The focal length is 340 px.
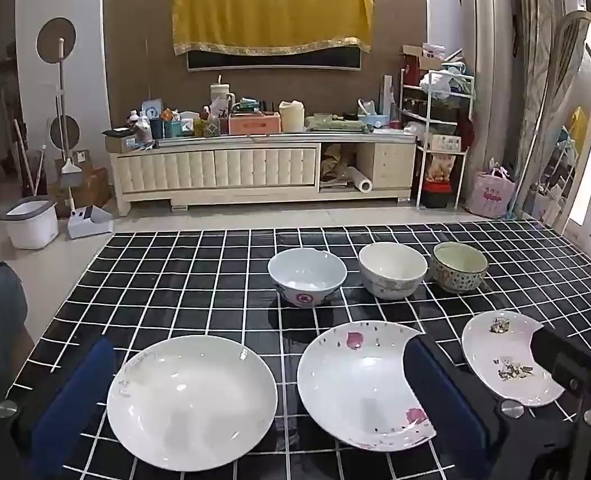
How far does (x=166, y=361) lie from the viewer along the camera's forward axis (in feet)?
1.19

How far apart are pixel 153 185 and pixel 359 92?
1.38 metres

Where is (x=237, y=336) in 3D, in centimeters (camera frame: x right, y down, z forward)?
(-7.6, 12.9, 44.0)

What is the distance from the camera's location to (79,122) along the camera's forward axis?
70.31 inches

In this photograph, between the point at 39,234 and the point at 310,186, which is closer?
the point at 39,234

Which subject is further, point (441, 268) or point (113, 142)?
point (113, 142)

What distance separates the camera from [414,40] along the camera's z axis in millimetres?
1884

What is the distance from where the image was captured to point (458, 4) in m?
1.76

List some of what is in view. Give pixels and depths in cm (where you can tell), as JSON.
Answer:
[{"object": "pink-flowered plate", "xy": [358, 387], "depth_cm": 36.4}, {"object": "white bowl", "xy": [392, 270]}, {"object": "small patterned plate", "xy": [503, 356], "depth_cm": 39.2}, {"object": "plain white plate", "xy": [192, 401], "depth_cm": 33.0}, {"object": "blue-white bowl", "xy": [306, 276], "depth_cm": 53.4}, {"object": "TV cabinet", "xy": [252, 171], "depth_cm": 179.9}]

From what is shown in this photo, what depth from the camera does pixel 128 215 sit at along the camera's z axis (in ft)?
5.84

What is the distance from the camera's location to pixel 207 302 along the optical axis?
1.637 feet

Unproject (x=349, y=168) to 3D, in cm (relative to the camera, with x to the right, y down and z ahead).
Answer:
(34.3, -44.4, 208.2)

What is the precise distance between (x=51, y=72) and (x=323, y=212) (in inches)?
77.12

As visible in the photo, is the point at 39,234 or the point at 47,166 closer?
the point at 39,234

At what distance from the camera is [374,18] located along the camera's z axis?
5.861 ft

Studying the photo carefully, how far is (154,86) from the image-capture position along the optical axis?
1.81 m

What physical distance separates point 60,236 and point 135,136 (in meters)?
0.69

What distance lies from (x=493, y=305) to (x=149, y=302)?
56.3 cm
